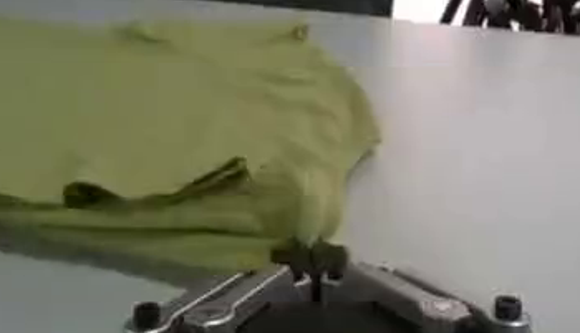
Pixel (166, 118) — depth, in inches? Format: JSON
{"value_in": 14.7}
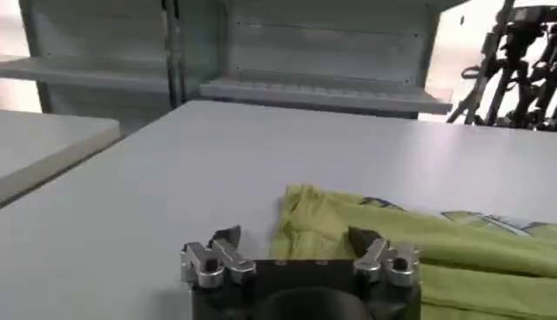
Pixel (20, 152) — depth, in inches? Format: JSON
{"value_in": 12.8}
